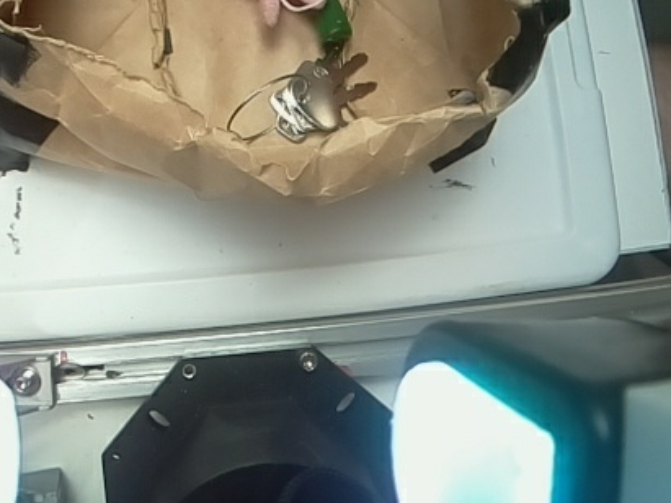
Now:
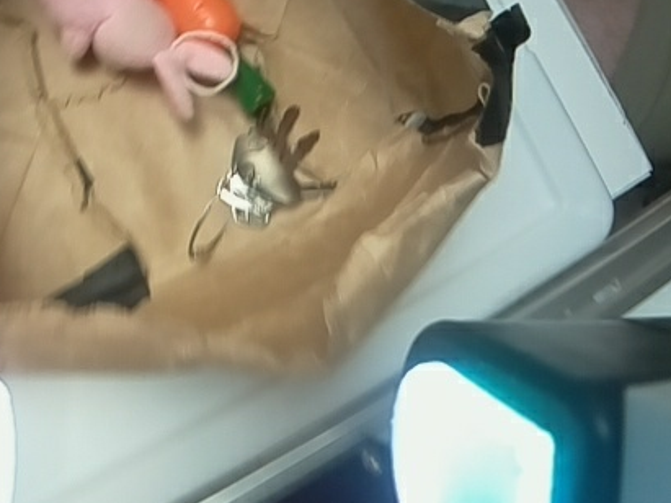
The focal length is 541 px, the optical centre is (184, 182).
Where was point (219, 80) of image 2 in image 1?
[307, 2]
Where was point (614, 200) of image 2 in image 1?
[623, 254]
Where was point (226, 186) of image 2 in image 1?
[279, 97]
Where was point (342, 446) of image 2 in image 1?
[289, 348]
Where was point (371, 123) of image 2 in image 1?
[425, 94]
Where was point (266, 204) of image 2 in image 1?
[307, 125]
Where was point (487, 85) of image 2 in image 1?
[513, 37]
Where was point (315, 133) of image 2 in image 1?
[373, 83]
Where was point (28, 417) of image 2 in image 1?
[47, 216]
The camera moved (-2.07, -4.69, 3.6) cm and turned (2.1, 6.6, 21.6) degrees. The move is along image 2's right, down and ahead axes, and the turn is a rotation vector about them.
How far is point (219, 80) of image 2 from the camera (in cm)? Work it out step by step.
Match in image 1: (307, 2)
Lens distortion: small
Corrected for the turn = (307, 2) rotated by (-2.1, -6.6, -21.6) degrees = (174, 5)
Shift in y = 5 − 80 = -75 px
Pixels from centre = 5 − 182 = -177 px
Depth = (focal length × move down − pixels from centre × move ahead) ÷ shift = (541 × (-4.69) − (-177) × 3.6) ÷ (-75) = (-2537.29 − (-637.2)) ÷ (-75) = -1900.09 ÷ (-75) = 25.3 cm
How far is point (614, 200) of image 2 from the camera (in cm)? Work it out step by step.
Match in image 1: (623, 254)
Lens distortion: too large to triangulate
Depth by eye ≈ 27.6 cm
